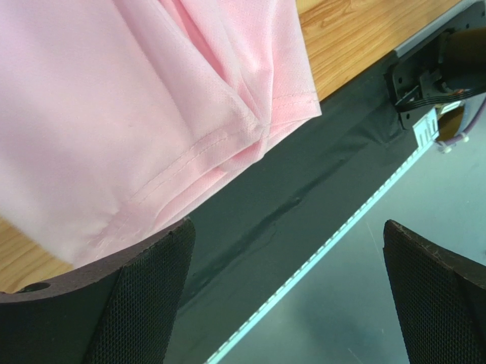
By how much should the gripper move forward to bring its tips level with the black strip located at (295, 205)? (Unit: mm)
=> Roughly 87 mm.
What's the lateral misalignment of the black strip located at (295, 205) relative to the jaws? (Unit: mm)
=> That's 5 mm to the right.
